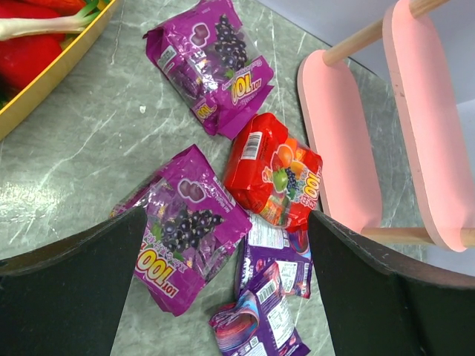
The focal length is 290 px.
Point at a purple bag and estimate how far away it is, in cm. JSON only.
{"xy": [202, 48], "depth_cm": 36.9}
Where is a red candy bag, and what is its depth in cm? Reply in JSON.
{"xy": [272, 174], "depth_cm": 42.1}
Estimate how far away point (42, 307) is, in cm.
7.3
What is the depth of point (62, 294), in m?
0.081
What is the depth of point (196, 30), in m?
0.365
